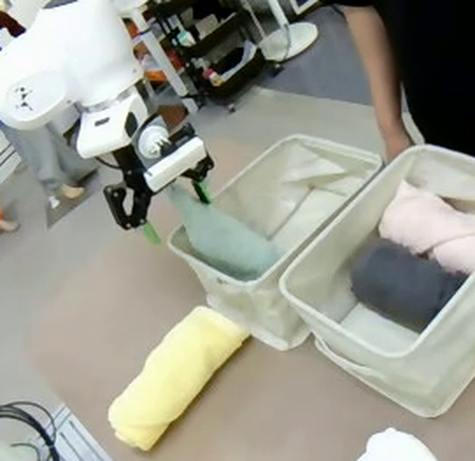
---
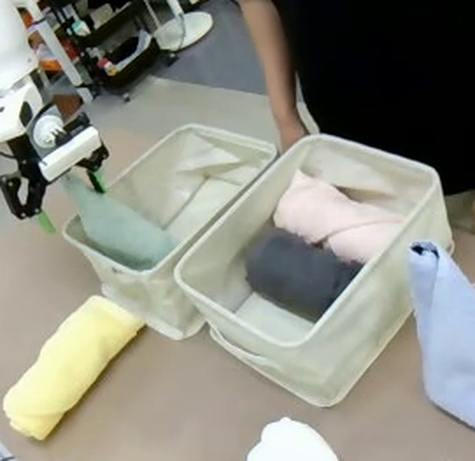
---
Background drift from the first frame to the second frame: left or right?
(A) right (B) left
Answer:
(B) left
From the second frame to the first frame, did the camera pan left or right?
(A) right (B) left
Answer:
(B) left
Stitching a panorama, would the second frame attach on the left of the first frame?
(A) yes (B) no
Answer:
(B) no
